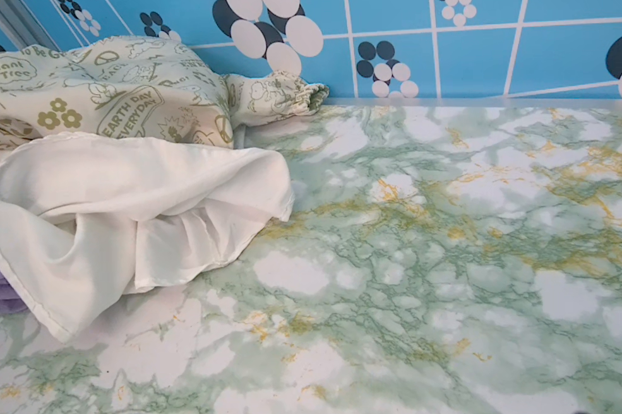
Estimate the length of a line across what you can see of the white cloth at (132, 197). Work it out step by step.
Actual span ≈ 14.1 cm
Opposite edges: (103, 137), (174, 284)
Span in pixels = sqrt((174 - 103)^2 + (284 - 137)^2) = 163 px
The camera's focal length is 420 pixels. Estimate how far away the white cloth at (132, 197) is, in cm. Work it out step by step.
Depth = focal length * actual span / span in pixels = 420 * 14.1 / 163 = 36.3 cm
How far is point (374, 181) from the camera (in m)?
0.460
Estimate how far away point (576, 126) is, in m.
0.441
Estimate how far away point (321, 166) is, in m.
0.497
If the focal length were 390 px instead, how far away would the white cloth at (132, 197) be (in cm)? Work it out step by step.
Depth = focal length * actual span / span in pixels = 390 * 14.1 / 163 = 33.7 cm
